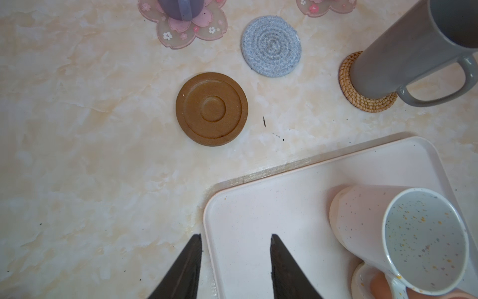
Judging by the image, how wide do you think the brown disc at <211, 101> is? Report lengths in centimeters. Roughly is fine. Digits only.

11

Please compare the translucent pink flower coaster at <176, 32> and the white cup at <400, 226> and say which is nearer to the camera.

white cup

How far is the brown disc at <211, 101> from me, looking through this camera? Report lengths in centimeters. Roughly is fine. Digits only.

26

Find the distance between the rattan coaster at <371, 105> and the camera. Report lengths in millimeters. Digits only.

283

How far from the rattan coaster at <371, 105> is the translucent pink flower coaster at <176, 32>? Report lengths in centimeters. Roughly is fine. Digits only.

35

